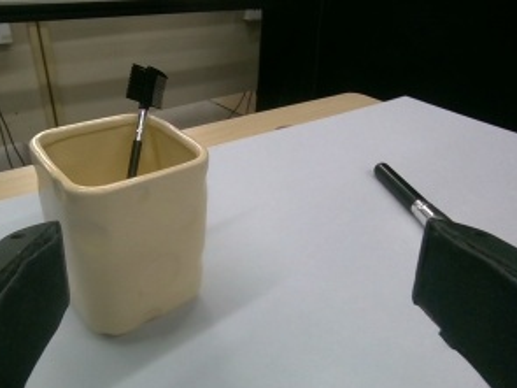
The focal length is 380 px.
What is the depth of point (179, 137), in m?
0.23
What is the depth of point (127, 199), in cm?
17.8
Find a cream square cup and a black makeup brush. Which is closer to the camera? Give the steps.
Cream square cup: at (132, 220), depth ≈ 18.7 cm
Black makeup brush: at (148, 79), depth ≈ 24.1 cm
Depths: 18.7 < 24.1
Closer to the camera: cream square cup
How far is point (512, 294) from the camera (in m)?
0.07
